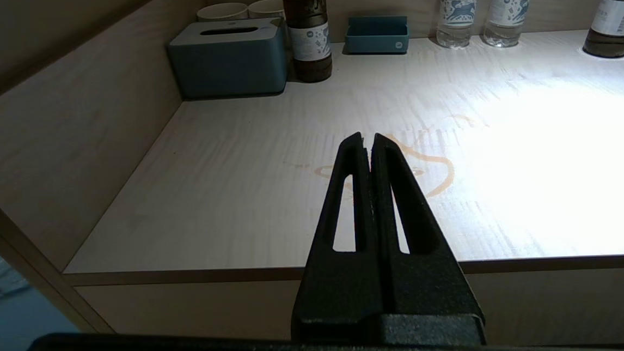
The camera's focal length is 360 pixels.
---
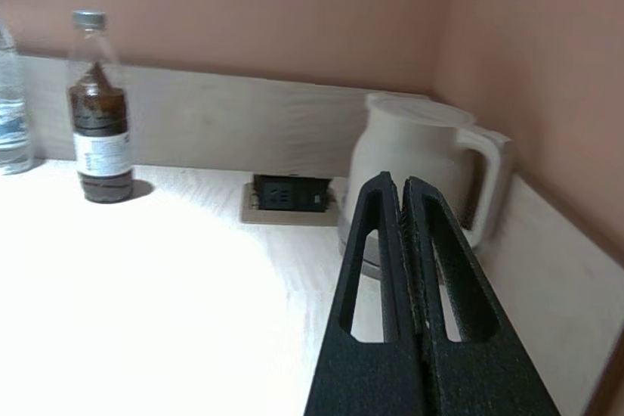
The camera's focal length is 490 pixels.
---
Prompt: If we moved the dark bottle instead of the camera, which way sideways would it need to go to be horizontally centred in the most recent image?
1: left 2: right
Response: 2

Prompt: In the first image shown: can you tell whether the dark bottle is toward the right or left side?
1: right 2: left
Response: 1

